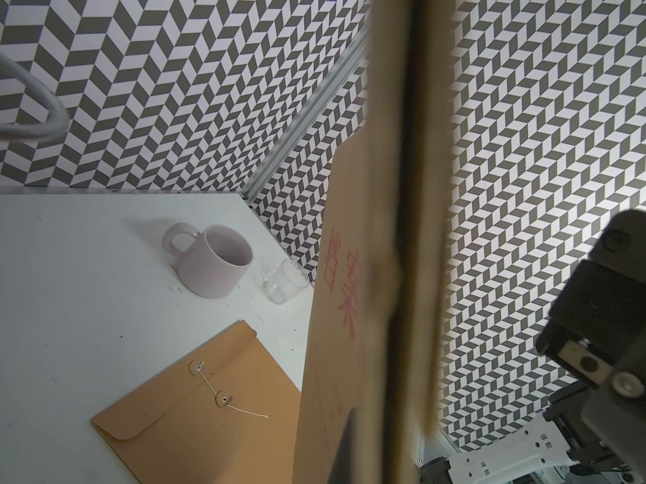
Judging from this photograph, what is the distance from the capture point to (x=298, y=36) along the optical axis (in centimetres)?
54.1

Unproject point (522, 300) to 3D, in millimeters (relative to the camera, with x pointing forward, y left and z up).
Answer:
(613, -492, -133)

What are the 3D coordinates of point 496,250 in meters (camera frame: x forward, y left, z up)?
(0.619, -0.423, -0.019)

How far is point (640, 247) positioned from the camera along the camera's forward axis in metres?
0.082

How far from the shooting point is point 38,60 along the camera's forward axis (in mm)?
347

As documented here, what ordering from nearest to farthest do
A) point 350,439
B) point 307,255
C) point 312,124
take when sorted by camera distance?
1. point 350,439
2. point 312,124
3. point 307,255

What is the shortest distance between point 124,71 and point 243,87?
193 mm

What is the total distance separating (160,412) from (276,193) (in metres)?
0.577

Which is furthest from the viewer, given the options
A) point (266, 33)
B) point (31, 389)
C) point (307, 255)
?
point (307, 255)

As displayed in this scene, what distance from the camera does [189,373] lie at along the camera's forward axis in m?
0.400

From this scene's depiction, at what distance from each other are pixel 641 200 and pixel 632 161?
7.9cm

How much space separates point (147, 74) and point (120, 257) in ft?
0.828

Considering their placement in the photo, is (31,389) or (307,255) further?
(307,255)

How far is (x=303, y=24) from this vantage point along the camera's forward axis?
529 mm

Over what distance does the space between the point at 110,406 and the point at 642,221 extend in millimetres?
461

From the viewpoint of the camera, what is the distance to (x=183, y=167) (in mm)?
604

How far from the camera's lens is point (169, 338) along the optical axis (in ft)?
1.361

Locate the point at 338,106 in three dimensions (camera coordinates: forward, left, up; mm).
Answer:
(710, -46, 320)

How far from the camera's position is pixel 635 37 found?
0.478 metres

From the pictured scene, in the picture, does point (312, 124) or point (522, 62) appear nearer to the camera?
point (522, 62)

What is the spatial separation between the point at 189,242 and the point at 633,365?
1.783ft

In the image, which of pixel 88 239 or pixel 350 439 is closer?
pixel 350 439

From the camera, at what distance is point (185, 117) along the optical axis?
1.700ft
